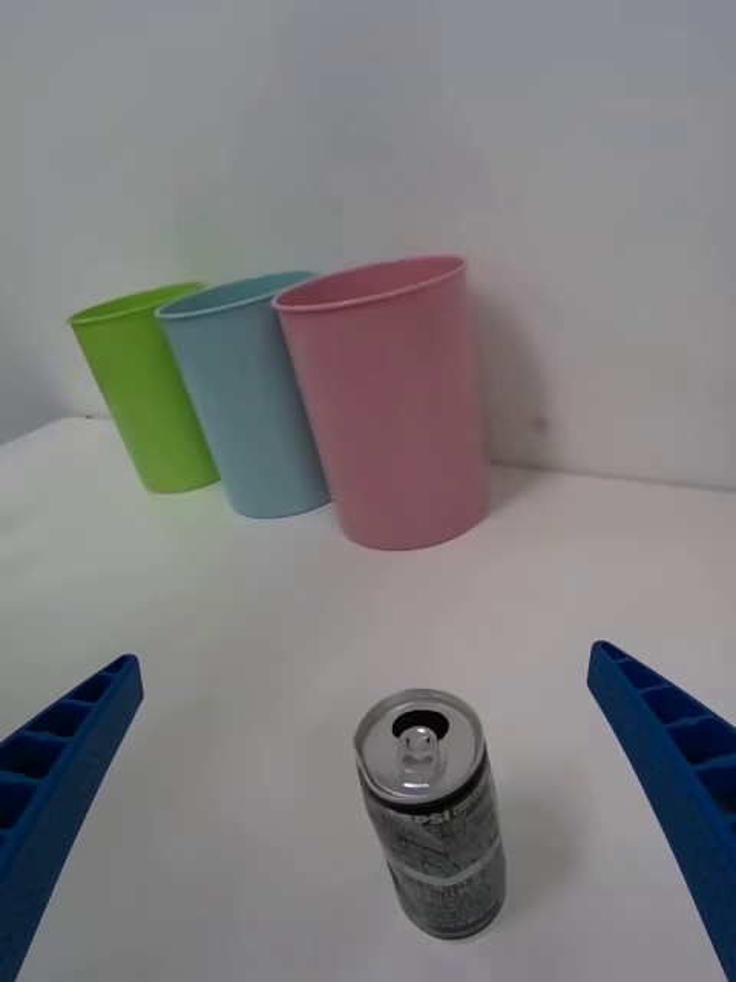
For a two-finger grasp, how wide is the can? Answer: It's about 5.0 centimeters across.
Figure out the length of the can. Answer: 11.1 centimeters.
Grasp planning: width of the pink bin at (387, 379)? Answer: About 13.8 centimeters, judging by the image.
Please report the distance between the lens and the can. Answer: Roughly 22.6 centimeters.
Tell me the distance between the light blue bin at (233, 359) and the lime green bin at (129, 356). Answer: Roughly 17.9 centimeters.
farther from camera: the pink bin at (387, 379) or the lime green bin at (129, 356)? Answer: The lime green bin is the more distant one.
